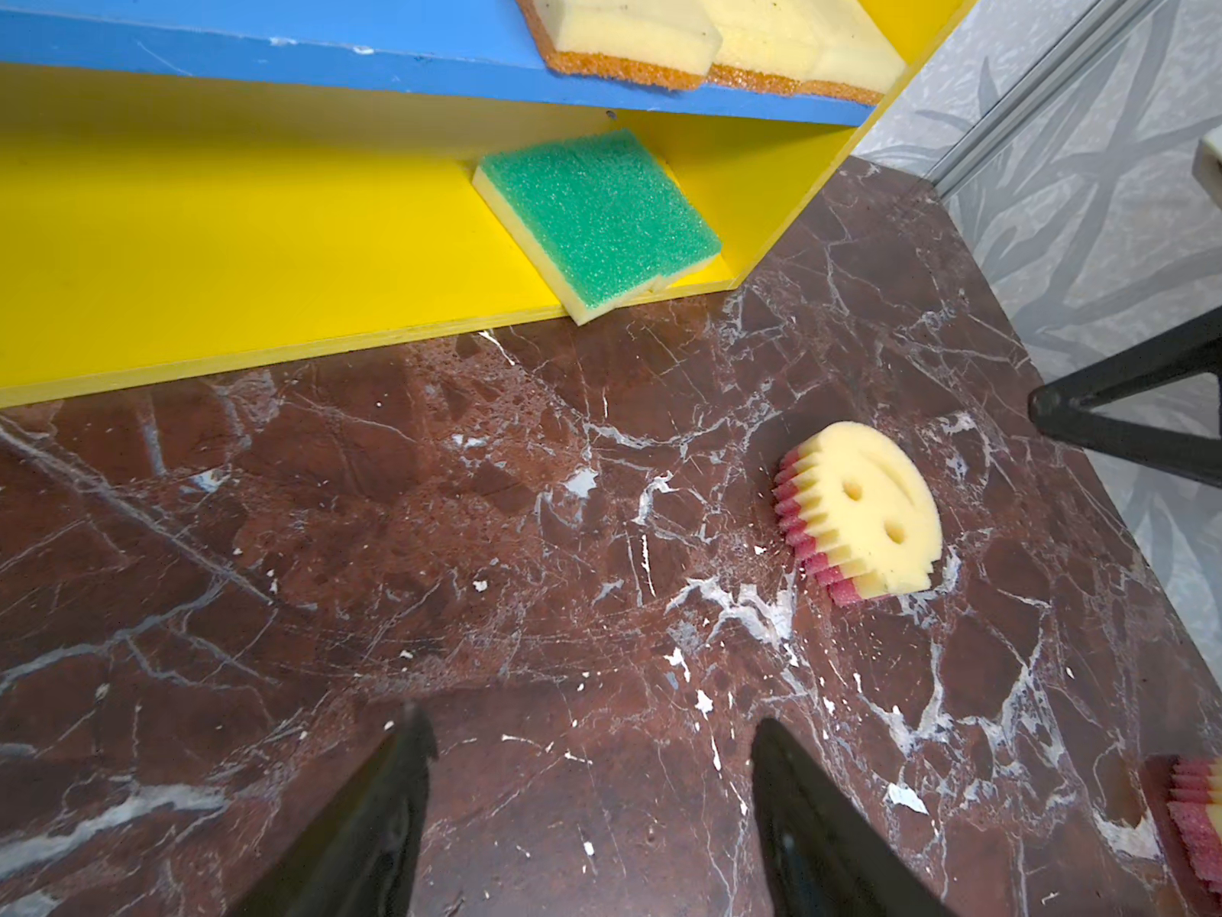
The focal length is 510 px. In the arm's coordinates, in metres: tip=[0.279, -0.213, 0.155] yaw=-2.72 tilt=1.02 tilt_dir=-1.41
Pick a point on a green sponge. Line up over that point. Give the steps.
Green sponge: at (605, 224)
Spot straight below the gripper: (450, 757)
Error right in the image ≈ 0.060 m
Error up in the image ≈ 0.285 m
Image right, in the arm's axes = (cos(yaw), sin(yaw)) = (cos(-2.72), sin(-2.72)) = (-0.912, -0.409)
Image up, in the arm's axes = (-sin(yaw), cos(yaw)) = (0.409, -0.912)
Move = error right * image right + error up * image up = 0.060 * (-0.912, -0.409) + 0.285 * (0.409, -0.912) = (0.062, -0.284) m
New position = tip + move = (0.279, -0.213) + (0.062, -0.284) = (0.341, -0.497) m
Length of the move = sqrt(0.062^2 + (-0.284)^2) = 0.291 m
Lined up already (within 0.02 m)? 0.291 >= 0.02, so no
